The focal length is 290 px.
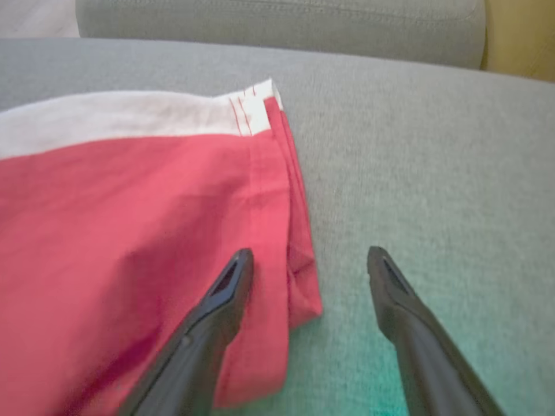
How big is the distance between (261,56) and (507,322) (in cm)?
23.4

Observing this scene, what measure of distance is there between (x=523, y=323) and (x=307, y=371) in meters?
0.092

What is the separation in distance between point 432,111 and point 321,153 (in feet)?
0.266

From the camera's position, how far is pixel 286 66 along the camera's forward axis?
0.731ft

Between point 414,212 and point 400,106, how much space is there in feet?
0.279

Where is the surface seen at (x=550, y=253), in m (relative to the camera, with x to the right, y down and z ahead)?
(0.127, 0.021, 0.118)

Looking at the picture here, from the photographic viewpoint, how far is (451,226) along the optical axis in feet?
0.434

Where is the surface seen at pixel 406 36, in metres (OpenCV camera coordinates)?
(0.150, -0.200, 0.331)

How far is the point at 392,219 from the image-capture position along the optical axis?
139mm

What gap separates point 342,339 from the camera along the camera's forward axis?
0.367ft

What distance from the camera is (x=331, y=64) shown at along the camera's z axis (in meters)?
0.219

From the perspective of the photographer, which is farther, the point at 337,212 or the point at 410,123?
the point at 410,123

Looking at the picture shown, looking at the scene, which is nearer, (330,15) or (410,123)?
(410,123)

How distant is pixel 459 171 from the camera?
0.150 meters

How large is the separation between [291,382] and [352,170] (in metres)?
0.111

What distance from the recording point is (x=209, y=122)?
0.588 ft

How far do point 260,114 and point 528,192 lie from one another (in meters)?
0.157

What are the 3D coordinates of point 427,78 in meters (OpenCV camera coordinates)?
(0.108, -0.094, 0.202)

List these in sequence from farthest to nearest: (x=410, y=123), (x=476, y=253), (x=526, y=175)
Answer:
(x=410, y=123) > (x=526, y=175) > (x=476, y=253)

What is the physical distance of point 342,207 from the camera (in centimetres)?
14.7

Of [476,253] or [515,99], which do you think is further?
[515,99]

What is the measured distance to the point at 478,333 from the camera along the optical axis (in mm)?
104

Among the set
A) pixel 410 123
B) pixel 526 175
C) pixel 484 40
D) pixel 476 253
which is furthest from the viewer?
pixel 484 40
